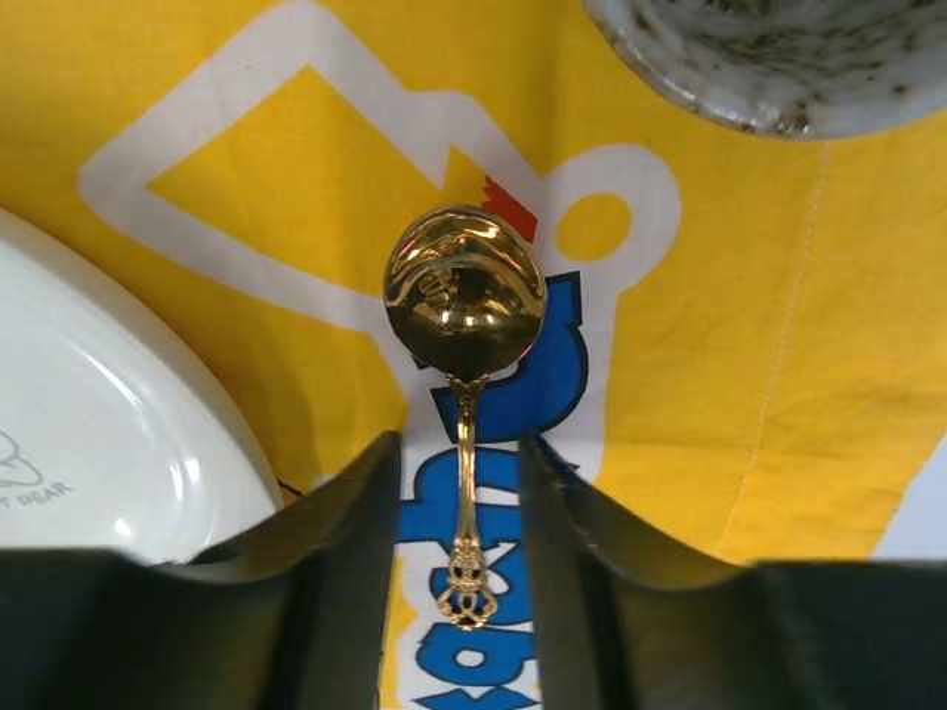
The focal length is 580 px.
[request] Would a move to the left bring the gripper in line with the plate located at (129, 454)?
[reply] yes
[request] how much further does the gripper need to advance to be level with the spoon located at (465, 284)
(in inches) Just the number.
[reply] 0.2
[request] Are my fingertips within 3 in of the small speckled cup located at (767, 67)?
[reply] no
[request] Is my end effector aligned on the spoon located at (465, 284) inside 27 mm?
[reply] no
